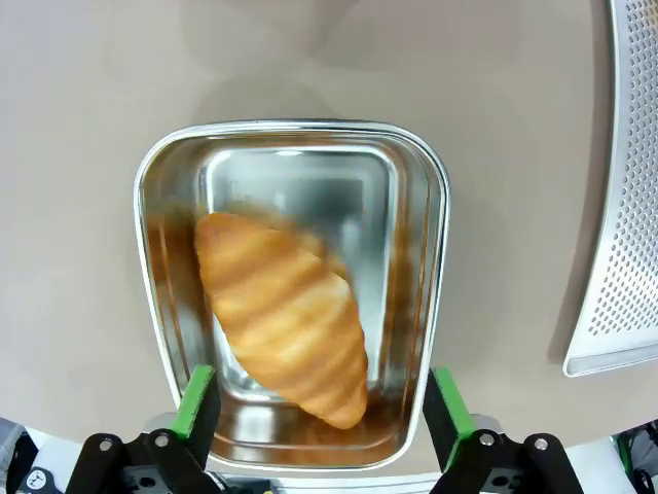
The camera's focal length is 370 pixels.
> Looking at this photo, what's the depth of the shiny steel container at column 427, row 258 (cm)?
15.6 cm
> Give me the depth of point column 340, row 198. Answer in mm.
191 mm
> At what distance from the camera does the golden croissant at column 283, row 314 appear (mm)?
176 mm
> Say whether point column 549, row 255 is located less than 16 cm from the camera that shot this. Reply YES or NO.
NO
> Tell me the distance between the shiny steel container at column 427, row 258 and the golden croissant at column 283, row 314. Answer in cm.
7.2 cm
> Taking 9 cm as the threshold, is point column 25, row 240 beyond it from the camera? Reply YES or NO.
YES
